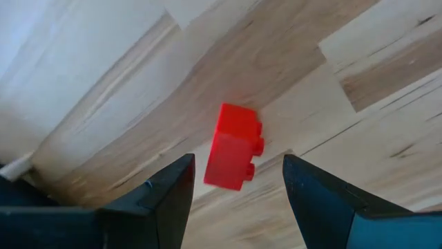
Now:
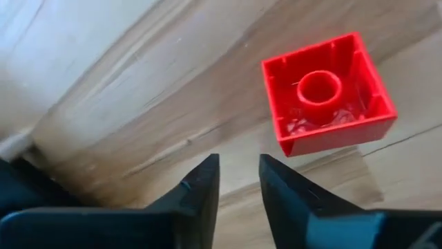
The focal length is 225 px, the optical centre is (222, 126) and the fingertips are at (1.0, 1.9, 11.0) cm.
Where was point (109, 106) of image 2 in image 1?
[96, 130]
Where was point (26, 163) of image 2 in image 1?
[26, 184]
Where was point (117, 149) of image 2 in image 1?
[103, 165]
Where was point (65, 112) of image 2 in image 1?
[60, 137]
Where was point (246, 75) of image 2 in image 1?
[197, 101]
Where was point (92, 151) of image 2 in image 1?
[83, 169]
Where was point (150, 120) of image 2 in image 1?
[129, 139]
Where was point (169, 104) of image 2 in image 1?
[143, 126]
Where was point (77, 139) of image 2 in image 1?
[70, 159]
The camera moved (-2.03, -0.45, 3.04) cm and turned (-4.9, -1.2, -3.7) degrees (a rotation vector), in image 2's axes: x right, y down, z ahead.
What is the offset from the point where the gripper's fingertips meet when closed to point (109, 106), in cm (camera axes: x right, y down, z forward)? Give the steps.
In image 1: (96, 130)
Lens distortion: small
Corrected for the turn = (96, 130) rotated by (4.9, 1.2, 3.7) degrees = (102, 103)
Parallax in x = 102 - 109 = -7 px, too small to triangulate
Depth by eye ~ 11.4 cm
Right of the camera = (x - centre x) * depth / focal length = (109 - 222) * 11.4 / 225 = -5.7 cm
Down from the camera = (y - centre y) * depth / focal length = (106 - 126) * 11.4 / 225 = -1.0 cm
Offset = (right, down, depth) - fingertips = (-5.7, -1.0, 11.4) - (1.0, 1.9, 11.0) = (-6.7, -2.9, 0.4) cm
Would the fingertips close on that exact spot? no
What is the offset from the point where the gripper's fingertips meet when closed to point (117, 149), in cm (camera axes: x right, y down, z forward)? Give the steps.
In image 1: (103, 165)
Lens distortion: small
Corrected for the turn = (103, 165) rotated by (4.9, 1.2, 3.7) degrees = (108, 138)
Parallax in y = 138 - 149 = -11 px
Pixels from centre = 138 - 126 = 12 px
Depth = (focal length * move down - pixels from centre * move ahead) / parallax = (225 * (-0.45) - 12 * 3.04) / (-11) = (-101.25 - 36.48) / (-11) = -137.73 / (-11) = 12.5 cm
Right of the camera = (x - centre x) * depth / focal length = (117 - 222) * 12.5 / 225 = -5.8 cm
Down from the camera = (y - centre y) * depth / focal length = (149 - 126) * 12.5 / 225 = 1.3 cm
Offset = (right, down, depth) - fingertips = (-5.8, 1.3, 12.5) - (1.0, 1.9, 11.0) = (-6.8, -0.6, 1.5) cm
Would the fingertips close on that exact spot? no
